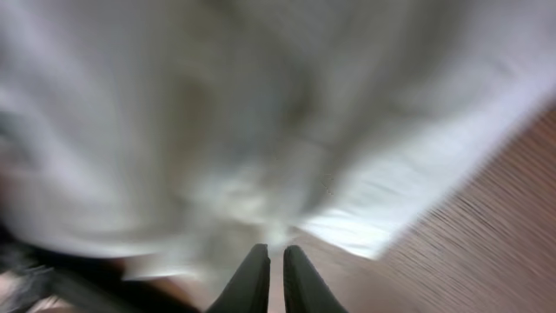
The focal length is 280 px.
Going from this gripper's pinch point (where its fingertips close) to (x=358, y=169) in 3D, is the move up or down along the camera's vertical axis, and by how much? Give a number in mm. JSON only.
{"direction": "up", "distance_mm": 28}

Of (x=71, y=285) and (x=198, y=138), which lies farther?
(x=71, y=285)

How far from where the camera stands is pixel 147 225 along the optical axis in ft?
0.616

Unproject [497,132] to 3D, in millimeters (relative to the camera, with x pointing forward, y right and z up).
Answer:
(114, 90, 9)

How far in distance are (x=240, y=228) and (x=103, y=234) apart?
0.357ft

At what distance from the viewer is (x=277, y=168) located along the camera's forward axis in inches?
5.66

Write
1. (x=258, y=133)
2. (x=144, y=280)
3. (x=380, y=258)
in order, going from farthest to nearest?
(x=144, y=280) > (x=380, y=258) > (x=258, y=133)

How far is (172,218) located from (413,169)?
14.3 cm

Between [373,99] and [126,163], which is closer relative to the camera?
[373,99]

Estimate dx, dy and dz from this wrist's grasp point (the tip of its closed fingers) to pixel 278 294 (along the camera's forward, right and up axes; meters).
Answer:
(0.101, 0.002, -0.062)

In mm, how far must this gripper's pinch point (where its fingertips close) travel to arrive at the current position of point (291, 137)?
59

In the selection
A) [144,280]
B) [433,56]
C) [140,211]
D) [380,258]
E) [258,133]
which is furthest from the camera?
[144,280]

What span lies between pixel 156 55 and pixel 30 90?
3.29 inches

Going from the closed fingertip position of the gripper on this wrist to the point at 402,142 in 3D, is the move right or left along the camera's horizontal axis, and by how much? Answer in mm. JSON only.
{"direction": "right", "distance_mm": 56}

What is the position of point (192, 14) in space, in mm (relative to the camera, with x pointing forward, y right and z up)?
(114, -34, 58)

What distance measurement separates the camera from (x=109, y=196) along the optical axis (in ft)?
0.595

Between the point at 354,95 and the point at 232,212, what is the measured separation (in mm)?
96

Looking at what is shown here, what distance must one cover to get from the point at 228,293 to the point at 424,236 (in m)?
0.125

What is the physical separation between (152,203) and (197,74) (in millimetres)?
93

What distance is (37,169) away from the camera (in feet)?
0.599

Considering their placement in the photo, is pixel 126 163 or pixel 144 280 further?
pixel 144 280

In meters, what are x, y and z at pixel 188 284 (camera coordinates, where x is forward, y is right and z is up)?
(0.213, -0.066, -0.098)

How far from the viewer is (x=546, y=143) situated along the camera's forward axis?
11.2 cm

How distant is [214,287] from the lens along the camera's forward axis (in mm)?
209

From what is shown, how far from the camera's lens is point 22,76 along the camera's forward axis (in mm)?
148

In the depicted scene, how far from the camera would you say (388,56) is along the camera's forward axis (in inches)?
4.23

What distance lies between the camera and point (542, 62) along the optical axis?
3.89 inches
